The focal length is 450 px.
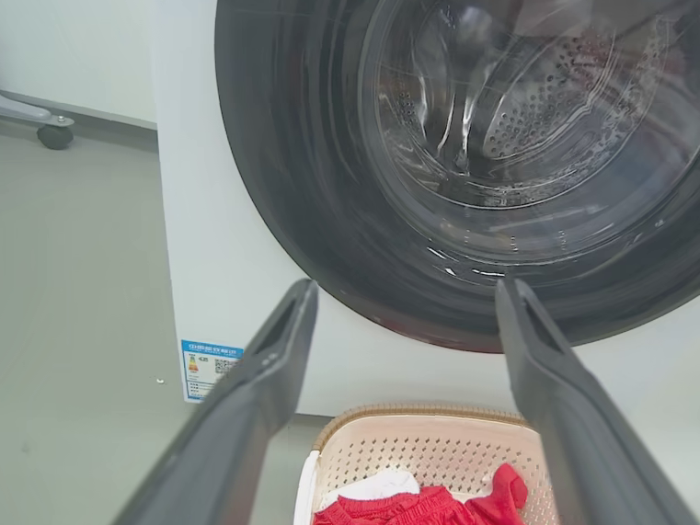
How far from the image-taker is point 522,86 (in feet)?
1.33

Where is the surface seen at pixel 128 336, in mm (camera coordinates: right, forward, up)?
(-298, 642, -102)

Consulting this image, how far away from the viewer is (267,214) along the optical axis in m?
0.45

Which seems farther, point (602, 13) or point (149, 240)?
point (149, 240)

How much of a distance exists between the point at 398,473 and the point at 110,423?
0.34 metres

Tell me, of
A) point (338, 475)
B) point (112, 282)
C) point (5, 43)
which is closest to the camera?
point (338, 475)

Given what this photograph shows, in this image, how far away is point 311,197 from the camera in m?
0.43

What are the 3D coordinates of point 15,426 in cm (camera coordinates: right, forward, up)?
(-36.3, 51.7, -17.9)

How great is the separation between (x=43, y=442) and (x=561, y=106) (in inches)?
25.36

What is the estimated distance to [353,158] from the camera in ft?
1.39

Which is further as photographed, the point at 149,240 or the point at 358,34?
the point at 149,240

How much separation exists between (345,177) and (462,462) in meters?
0.38

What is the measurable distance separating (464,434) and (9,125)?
3.467ft

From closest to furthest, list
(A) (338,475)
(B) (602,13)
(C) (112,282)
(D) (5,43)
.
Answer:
1. (B) (602,13)
2. (A) (338,475)
3. (C) (112,282)
4. (D) (5,43)

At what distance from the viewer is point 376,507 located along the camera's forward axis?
48.1cm

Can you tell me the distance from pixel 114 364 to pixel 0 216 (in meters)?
0.36

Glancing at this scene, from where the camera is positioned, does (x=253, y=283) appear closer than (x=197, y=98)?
No

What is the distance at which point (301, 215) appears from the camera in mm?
434

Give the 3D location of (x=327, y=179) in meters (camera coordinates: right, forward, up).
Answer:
(-0.020, 0.422, 0.076)

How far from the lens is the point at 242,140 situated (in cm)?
39.9

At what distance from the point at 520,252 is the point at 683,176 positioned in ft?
0.54

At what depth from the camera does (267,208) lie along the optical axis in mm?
440

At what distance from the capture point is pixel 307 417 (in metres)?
0.60
